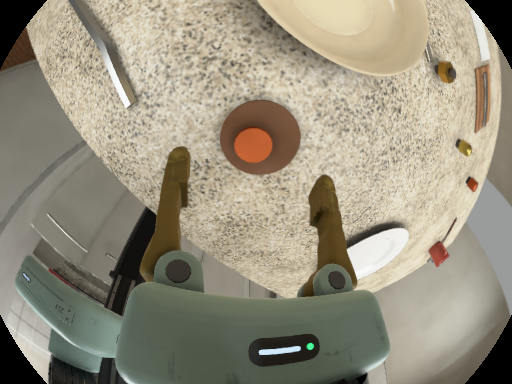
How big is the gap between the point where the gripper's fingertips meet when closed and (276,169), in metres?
0.076

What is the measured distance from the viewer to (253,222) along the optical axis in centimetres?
27.1

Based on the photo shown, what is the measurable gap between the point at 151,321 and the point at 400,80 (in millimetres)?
288

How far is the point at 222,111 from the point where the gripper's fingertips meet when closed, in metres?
0.085

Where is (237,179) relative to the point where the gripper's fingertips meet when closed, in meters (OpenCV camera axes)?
(-0.023, -0.002, 0.085)

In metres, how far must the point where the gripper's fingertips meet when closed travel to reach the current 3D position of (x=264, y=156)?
0.057

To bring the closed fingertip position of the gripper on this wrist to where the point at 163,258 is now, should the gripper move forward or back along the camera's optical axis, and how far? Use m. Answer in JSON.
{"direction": "back", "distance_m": 0.082}

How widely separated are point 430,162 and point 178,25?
435 millimetres

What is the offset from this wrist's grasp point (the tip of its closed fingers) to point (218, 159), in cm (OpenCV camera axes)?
(-4.4, -2.5, 6.6)

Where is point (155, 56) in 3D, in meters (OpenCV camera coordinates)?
(-0.106, -0.143, 0.118)

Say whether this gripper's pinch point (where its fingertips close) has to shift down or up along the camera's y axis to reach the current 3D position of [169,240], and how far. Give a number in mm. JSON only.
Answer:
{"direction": "down", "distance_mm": 34}

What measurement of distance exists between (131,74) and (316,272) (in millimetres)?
247

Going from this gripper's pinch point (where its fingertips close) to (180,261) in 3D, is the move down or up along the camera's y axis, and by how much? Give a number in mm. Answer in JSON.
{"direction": "down", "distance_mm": 39}

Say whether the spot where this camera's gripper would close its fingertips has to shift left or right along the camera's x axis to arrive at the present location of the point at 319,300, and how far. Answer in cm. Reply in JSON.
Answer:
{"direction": "right", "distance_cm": 2.1}

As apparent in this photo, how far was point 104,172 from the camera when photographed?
2.706 ft

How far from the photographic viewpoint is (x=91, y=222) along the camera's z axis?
0.638m

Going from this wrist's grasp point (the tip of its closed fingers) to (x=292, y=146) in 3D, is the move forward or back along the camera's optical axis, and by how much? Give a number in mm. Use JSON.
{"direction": "forward", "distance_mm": 51}

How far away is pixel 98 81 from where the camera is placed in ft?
0.383

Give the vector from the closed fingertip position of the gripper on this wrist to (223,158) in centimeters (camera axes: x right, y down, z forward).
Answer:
(-3.8, -2.6, 6.5)

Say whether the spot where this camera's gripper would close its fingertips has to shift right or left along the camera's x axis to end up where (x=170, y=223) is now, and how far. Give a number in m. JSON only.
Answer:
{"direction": "left", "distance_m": 0.037}
